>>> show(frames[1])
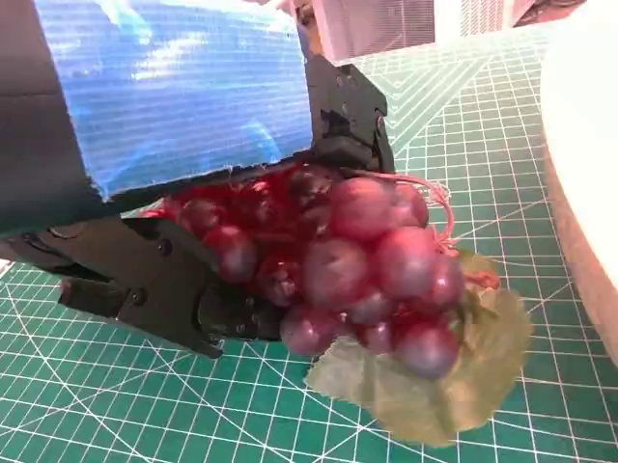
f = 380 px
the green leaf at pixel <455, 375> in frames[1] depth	4 in
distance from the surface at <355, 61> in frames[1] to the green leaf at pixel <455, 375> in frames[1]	11 in
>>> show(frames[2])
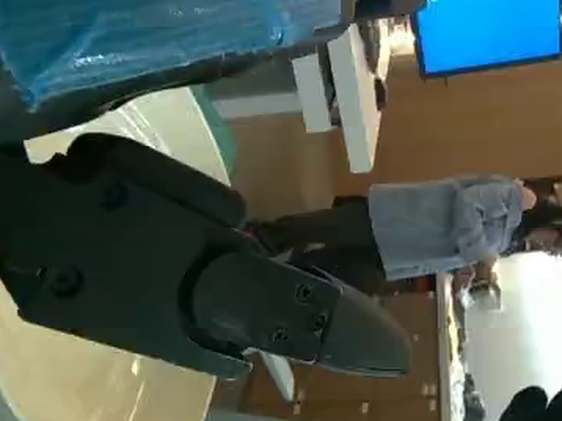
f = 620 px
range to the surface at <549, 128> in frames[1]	4 in
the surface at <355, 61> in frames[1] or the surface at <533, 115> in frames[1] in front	The surface at <533, 115> in frames[1]
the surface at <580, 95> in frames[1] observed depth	4 in
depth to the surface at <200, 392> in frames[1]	6 in
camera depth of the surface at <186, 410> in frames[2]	16 in
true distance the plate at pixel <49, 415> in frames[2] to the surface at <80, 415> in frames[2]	1 in
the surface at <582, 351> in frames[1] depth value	5 in
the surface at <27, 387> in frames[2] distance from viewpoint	13 in
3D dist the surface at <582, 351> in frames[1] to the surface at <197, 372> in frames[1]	5 in
